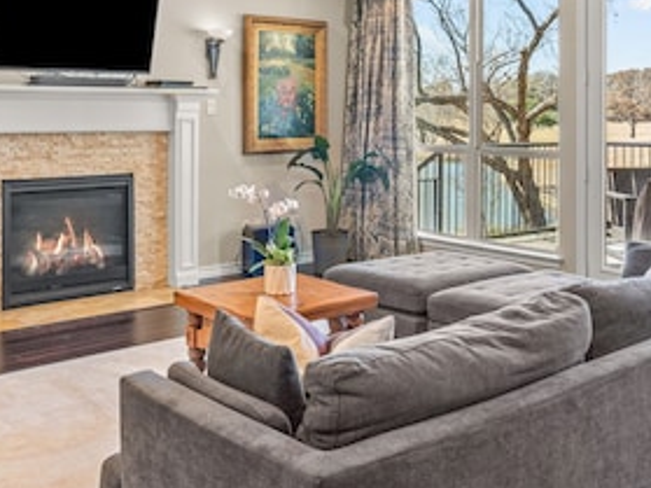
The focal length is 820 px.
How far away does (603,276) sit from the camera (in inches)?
208

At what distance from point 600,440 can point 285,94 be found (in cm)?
505

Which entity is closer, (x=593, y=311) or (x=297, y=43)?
(x=593, y=311)

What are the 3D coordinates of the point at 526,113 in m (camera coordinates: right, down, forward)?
(1.44, -0.94, 5.73)

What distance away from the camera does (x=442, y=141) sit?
6.42m

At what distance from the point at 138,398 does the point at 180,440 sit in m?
0.21

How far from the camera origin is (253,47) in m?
6.38

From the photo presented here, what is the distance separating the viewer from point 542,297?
214cm

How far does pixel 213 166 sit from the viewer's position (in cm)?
636

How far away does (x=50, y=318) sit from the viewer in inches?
208

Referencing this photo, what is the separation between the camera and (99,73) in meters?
5.61

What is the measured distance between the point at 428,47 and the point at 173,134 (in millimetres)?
2115

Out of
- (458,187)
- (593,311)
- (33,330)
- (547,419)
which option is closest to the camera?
(547,419)

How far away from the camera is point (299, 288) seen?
3.96 metres

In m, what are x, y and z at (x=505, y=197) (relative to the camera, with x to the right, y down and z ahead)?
(1.33, -0.35, 5.97)

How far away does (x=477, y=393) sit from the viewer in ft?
5.91

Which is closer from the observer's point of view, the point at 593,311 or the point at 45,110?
the point at 593,311

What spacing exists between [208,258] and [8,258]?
147 cm

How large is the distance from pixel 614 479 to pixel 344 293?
77.2 inches

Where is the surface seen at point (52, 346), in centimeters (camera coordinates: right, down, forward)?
(-147, 54, 471)

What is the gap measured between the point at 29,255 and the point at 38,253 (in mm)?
61

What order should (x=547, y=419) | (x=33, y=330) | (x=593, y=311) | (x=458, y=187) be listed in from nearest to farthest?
(x=547, y=419)
(x=593, y=311)
(x=33, y=330)
(x=458, y=187)

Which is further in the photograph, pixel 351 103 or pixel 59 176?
pixel 351 103
